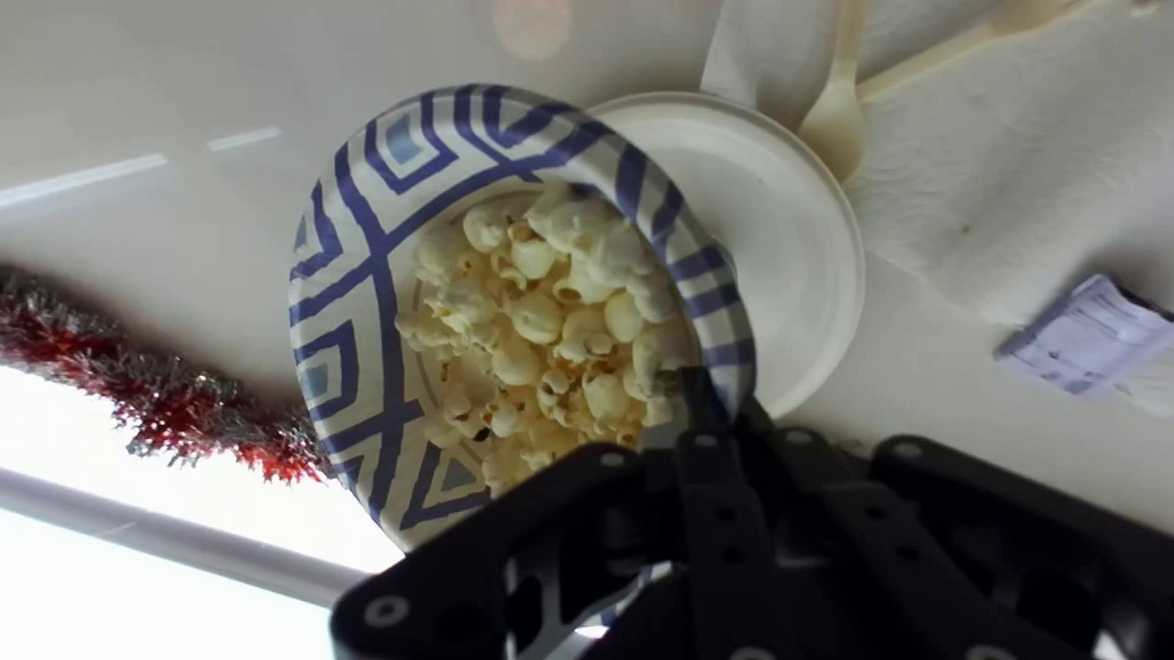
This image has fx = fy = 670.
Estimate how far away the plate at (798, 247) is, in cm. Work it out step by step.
Physical span ≈ 18.2 cm
Edges: (682, 93), (840, 362)
Span in the image = sqrt((840 - 682)^2 + (362 - 93)^2) = 312 px
Depth = focal length * physical span / span in the image = 670 * 18.2 / 312 = 39.1 cm
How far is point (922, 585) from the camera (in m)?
0.082
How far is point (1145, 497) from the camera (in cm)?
40.6
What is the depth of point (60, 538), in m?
0.615
